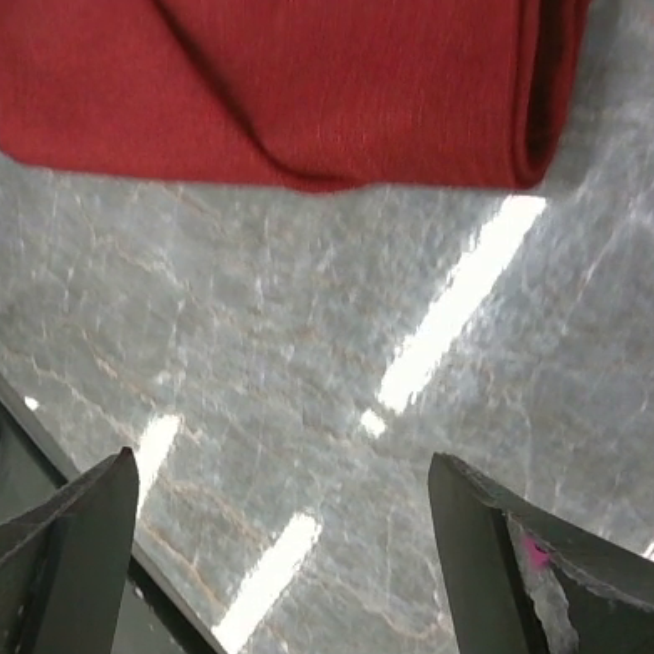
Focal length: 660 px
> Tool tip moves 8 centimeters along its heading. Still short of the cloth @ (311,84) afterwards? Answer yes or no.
Yes
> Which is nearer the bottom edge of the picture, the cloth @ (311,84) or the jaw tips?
The jaw tips
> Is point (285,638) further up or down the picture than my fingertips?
Down
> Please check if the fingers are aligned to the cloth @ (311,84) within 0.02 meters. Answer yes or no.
No
